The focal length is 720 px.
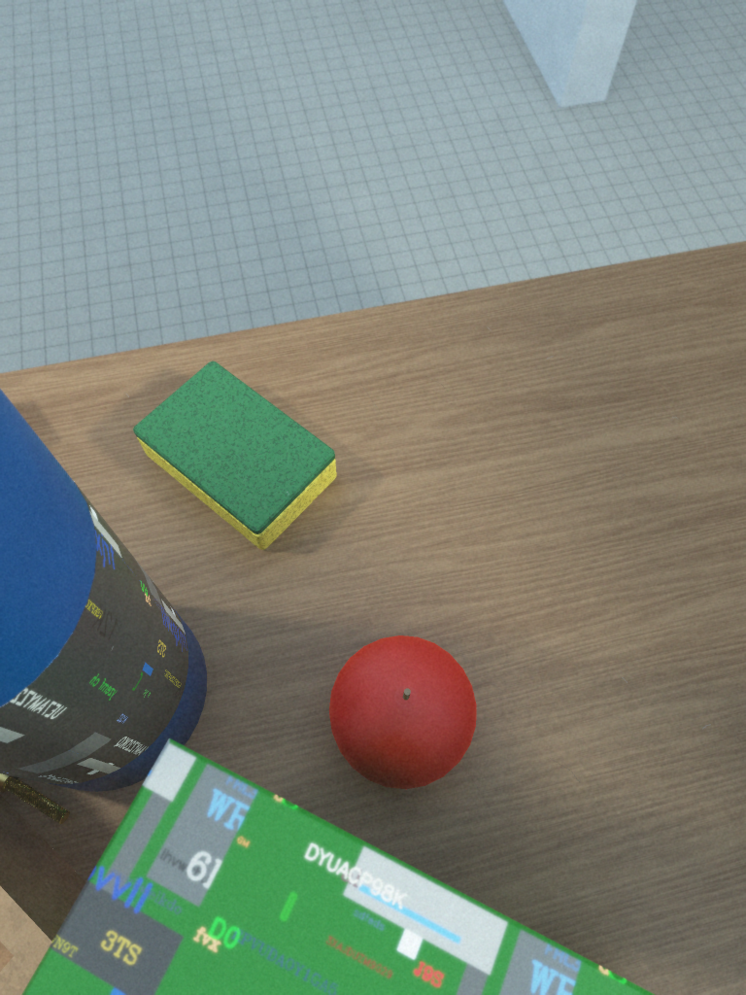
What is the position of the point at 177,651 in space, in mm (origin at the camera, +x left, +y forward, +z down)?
(77, 283, 61)

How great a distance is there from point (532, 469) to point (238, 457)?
157mm

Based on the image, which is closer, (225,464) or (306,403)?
(225,464)

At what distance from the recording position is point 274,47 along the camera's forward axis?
1.593m

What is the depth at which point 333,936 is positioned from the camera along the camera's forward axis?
123 mm

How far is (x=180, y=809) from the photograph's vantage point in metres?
0.132

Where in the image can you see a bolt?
(33,798)

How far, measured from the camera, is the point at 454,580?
1.181 feet

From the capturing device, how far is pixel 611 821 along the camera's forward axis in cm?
31.2

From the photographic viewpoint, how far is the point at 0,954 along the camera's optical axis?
28.6 centimetres

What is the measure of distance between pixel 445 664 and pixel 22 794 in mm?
190

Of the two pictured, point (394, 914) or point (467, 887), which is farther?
point (467, 887)

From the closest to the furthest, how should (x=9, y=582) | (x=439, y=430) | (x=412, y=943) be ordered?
(x=412, y=943) → (x=9, y=582) → (x=439, y=430)

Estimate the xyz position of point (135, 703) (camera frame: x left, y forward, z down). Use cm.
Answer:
(8.2, 24.8, 7.1)

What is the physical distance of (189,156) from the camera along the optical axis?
4.705ft

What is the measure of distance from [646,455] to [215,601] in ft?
0.796

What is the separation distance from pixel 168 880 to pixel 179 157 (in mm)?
1544

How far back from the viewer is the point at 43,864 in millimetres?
280
